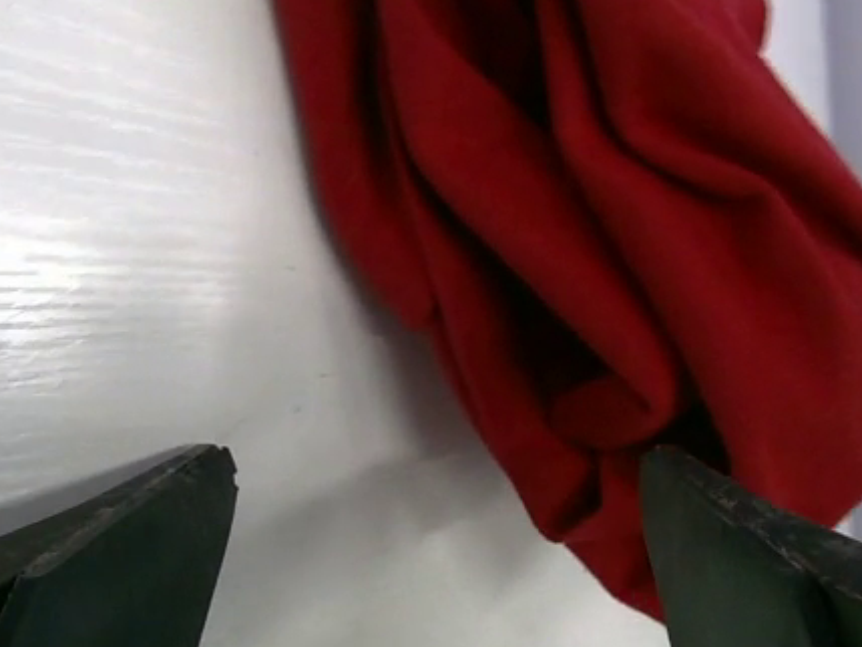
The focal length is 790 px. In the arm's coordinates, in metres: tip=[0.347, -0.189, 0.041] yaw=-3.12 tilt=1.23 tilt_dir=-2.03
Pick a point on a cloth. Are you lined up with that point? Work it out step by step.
Cloth: at (567, 171)
Where the gripper would land, going straight down: (303, 460)
Gap right in the picture ~ 0.032 m
Gap up in the picture ~ 0.062 m
Picture right, in the arm's axes = (cos(yaw), sin(yaw)) = (cos(-3.12), sin(-3.12)) = (-1.000, -0.022)
Picture up, in the arm's axes = (-sin(yaw), cos(yaw)) = (0.022, -1.000)
Move = gap right * picture right + gap up * picture up = 0.032 * (-1.000, -0.022) + 0.062 * (0.022, -1.000) = (-0.031, -0.063) m
Goal = tip + move = (0.347, -0.189) + (-0.031, -0.063) = (0.316, -0.252) m
Length of the move = sqrt((-0.031)**2 + (-0.063)**2) = 0.070 m
Lined up (within 0.02 m)? 0.070 >= 0.02, so no
